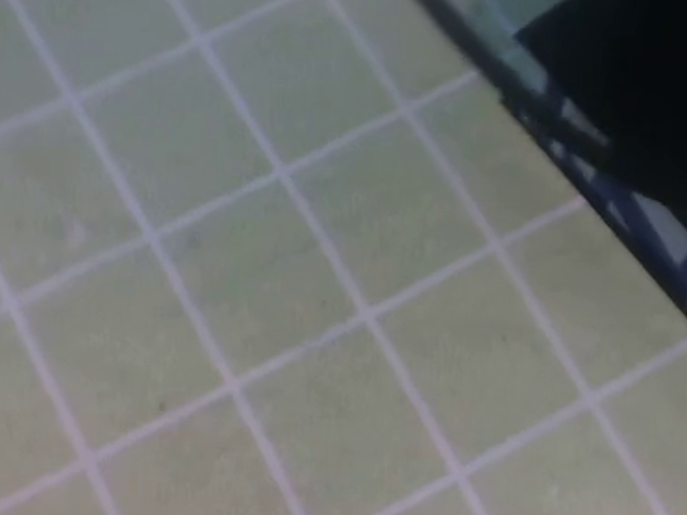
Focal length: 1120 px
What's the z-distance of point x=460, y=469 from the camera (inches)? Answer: Roughly 11.2 inches.
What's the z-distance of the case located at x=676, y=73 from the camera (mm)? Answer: Roughly 313 millimetres.
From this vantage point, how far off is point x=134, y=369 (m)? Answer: Roughly 0.297 metres.
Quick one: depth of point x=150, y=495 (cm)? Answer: Roughly 28.4 centimetres.
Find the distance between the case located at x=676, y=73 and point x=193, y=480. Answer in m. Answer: Roughly 0.172 metres.
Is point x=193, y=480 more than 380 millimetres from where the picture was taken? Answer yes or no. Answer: No.
